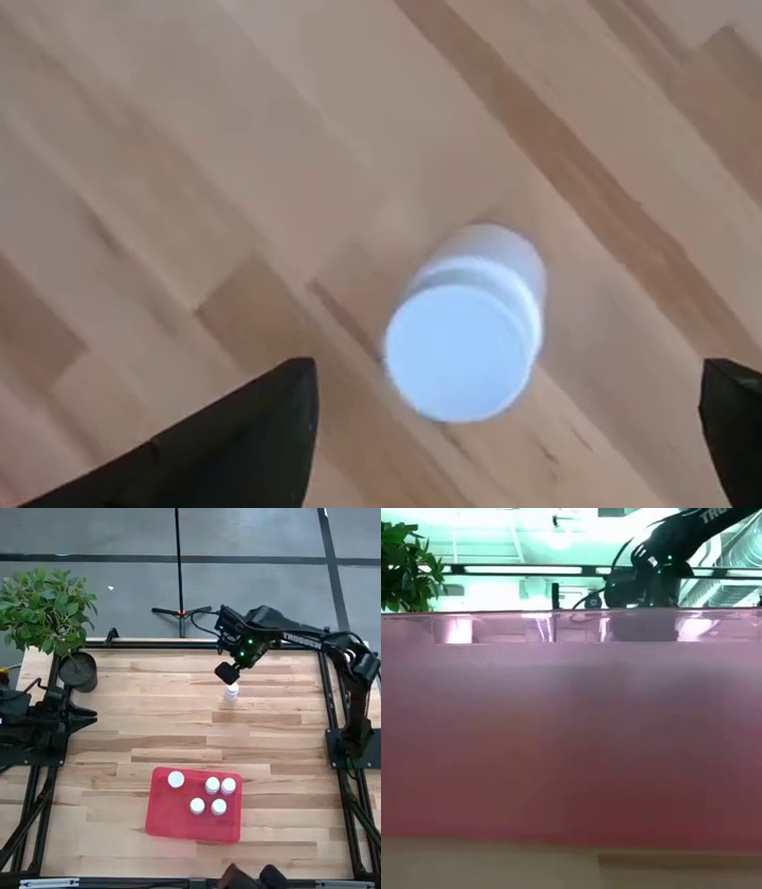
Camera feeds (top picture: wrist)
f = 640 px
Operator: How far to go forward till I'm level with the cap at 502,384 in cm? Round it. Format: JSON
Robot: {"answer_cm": 4}
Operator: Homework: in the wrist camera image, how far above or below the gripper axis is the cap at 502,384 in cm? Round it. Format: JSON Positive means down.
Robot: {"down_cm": 2}
